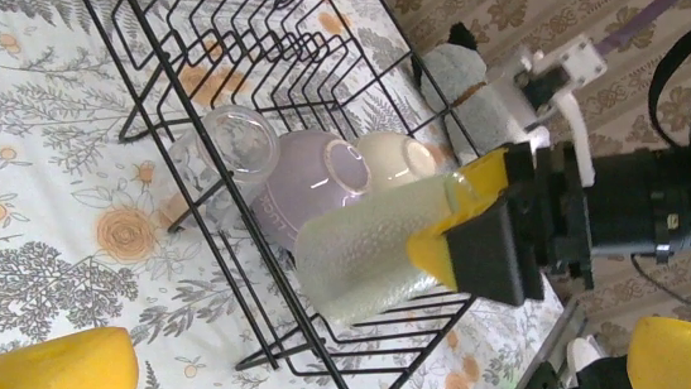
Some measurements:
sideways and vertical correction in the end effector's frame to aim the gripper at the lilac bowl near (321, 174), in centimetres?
Left 4.0cm; down 10.2cm.
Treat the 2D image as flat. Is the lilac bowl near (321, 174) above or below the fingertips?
Above.
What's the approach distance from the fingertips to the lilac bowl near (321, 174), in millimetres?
Around 274mm.
